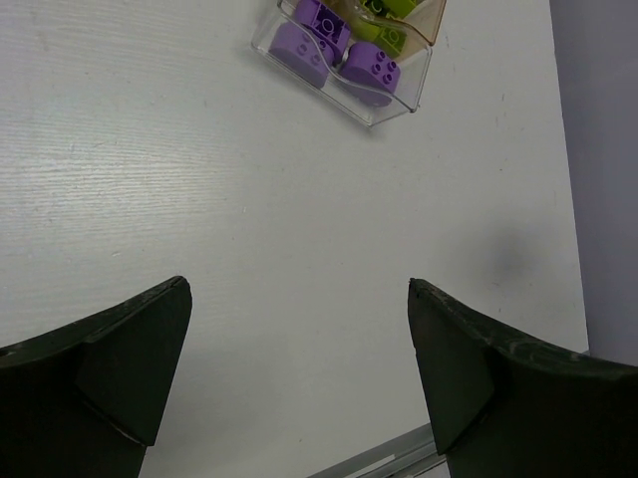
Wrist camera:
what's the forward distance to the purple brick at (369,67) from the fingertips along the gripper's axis 29.3 centimeters.
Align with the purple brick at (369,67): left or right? It's right for the purple brick at (369,67).
